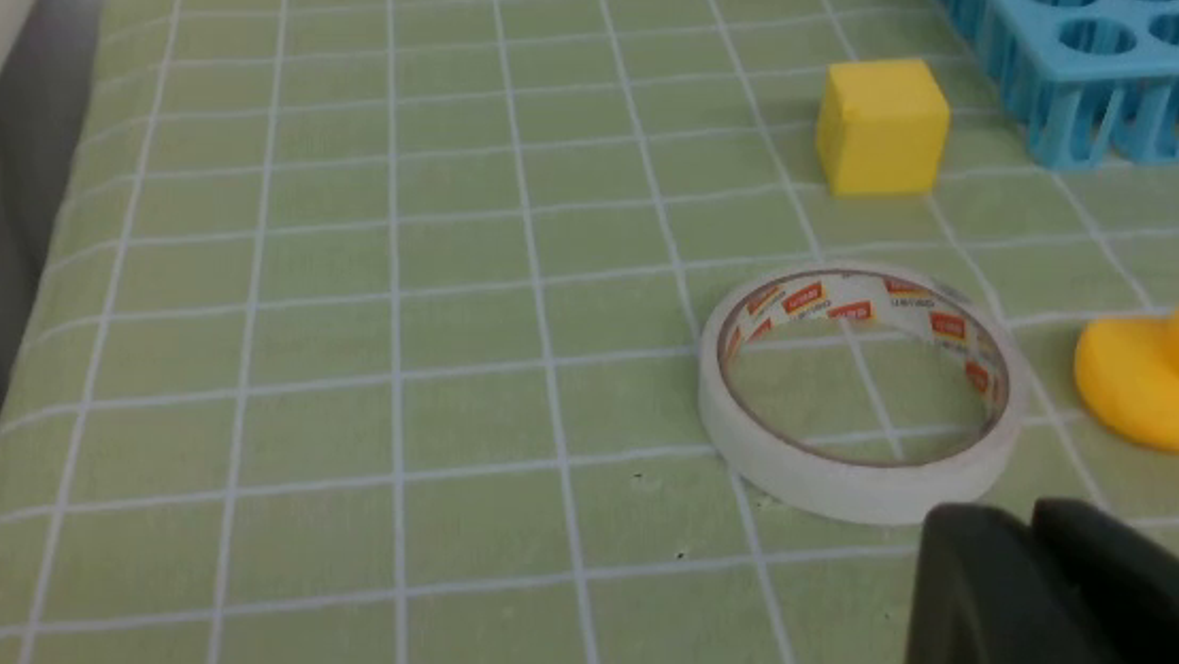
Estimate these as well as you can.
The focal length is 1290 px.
Checking the tape roll against the blue rack, the one with less depth is the tape roll.
As the crow flies, the blue rack at pixel (1084, 41) to the tape roll at pixel (839, 488) is two hundred sixteen millimetres.
A gripper closing on the tape roll needs an opening of about ninety millimetres.
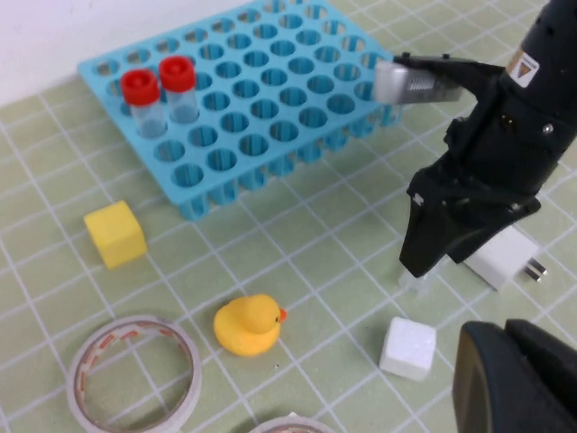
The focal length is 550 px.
Checking the test tube at pixel (177, 76) against the blue rack, the one with less depth is the test tube.
As the crow flies, the blue rack at pixel (285, 68) to the test tube at pixel (177, 76) is one hundred thirty-three millimetres.
A gripper closing on the test tube at pixel (177, 76) needs an opening of about twenty-four millimetres.
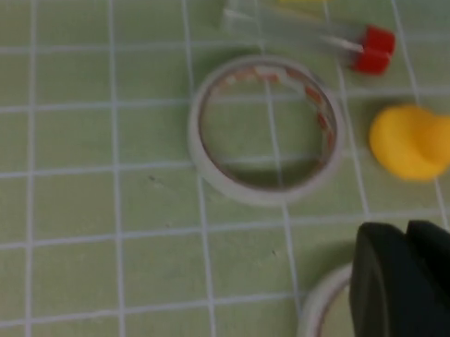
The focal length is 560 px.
As the crow flies, the tape roll at pixel (270, 68) to the yellow rubber duck at pixel (416, 142) is ninety-five millimetres.
A gripper closing on the red cap at pixel (379, 43) needs an opening of about eighteen millimetres.
